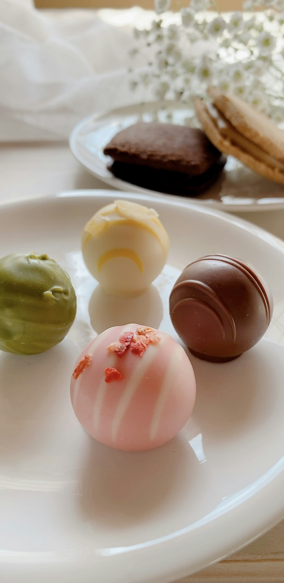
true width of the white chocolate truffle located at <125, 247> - 3 cm.
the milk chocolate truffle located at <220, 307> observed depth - 17 cm.
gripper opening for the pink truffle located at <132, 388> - 3 cm.
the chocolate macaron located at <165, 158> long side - 5 cm.
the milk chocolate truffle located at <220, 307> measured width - 3 cm.
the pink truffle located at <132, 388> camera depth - 15 cm.
